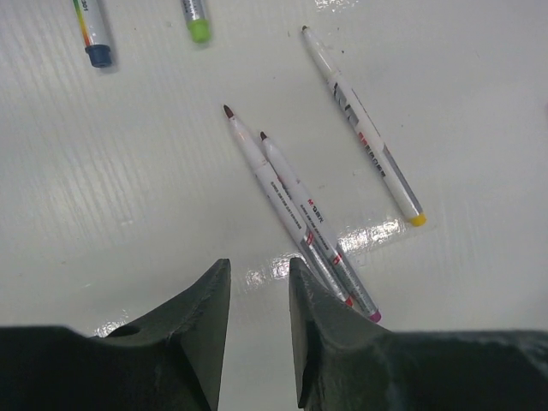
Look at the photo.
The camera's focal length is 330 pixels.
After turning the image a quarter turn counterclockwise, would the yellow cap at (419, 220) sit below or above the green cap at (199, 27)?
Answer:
above
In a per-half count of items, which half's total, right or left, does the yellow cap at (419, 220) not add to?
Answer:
left
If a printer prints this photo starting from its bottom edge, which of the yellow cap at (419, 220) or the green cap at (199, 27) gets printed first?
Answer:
the yellow cap
